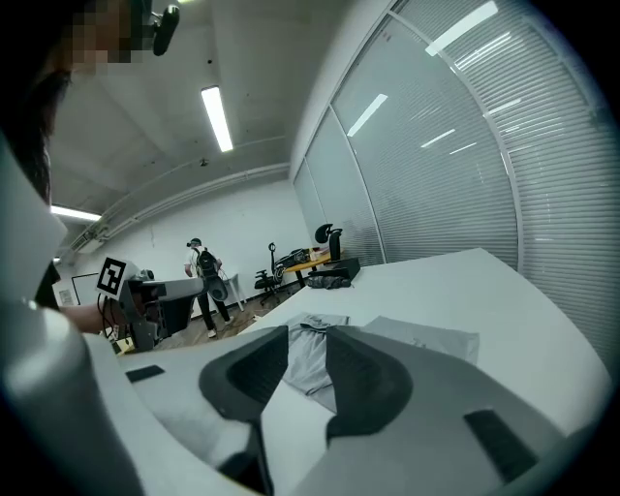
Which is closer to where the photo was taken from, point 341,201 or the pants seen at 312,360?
The pants seen at 312,360.

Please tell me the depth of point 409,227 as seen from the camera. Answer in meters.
1.008 m.

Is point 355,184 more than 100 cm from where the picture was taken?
Yes.

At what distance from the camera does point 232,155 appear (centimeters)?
272.3 cm.

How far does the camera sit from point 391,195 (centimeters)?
105.3 cm.

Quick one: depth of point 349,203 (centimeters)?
162.6 cm.

